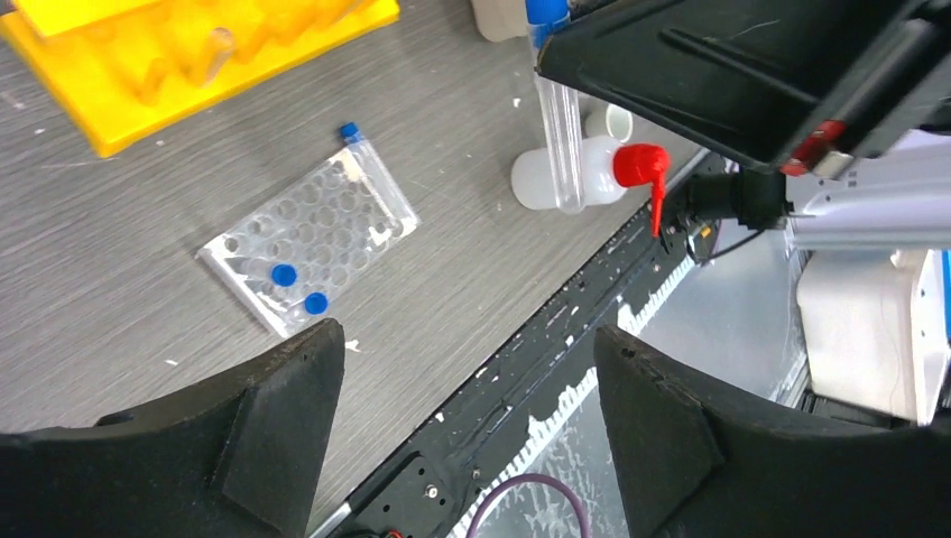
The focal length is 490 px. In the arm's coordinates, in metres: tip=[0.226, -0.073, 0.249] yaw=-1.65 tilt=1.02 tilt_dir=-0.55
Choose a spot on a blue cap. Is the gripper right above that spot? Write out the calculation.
Blue cap: at (282, 274)
Spot straight below the gripper: (304, 300)
Gap right in the picture ≈ -0.014 m
Gap up in the picture ≈ 0.016 m
Picture right, in the arm's axes = (cos(yaw), sin(yaw)) = (cos(-1.65), sin(-1.65)) = (-0.079, -0.997)
Picture up, in the arm's axes = (-sin(yaw), cos(yaw)) = (0.997, -0.079)
Move = gap right * picture right + gap up * picture up = -0.014 * (-0.079, -0.997) + 0.016 * (0.997, -0.079) = (0.017, 0.013) m
New position = tip + move = (0.226, -0.073) + (0.017, 0.013) = (0.243, -0.060) m
Length of the move = sqrt(0.017^2 + 0.013^2) = 0.021 m
Lined up (within 0.02 m)? 0.021 >= 0.02, so no
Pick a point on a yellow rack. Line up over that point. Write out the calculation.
Yellow rack: at (120, 44)
Spot straight below the gripper: (304, 300)
Gap right in the picture ≈ -0.087 m
Gap up in the picture ≈ 0.147 m
Picture right, in the arm's axes = (cos(yaw), sin(yaw)) = (cos(-1.65), sin(-1.65)) = (-0.079, -0.997)
Picture up, in the arm's axes = (-sin(yaw), cos(yaw)) = (0.997, -0.079)
Move = gap right * picture right + gap up * picture up = -0.087 * (-0.079, -0.997) + 0.147 * (0.997, -0.079) = (0.153, 0.075) m
New position = tip + move = (0.226, -0.073) + (0.153, 0.075) = (0.379, 0.002) m
Length of the move = sqrt(0.153^2 + 0.075^2) = 0.170 m
Lined up before the move (within 0.02 m)? 0.170 >= 0.02, so no
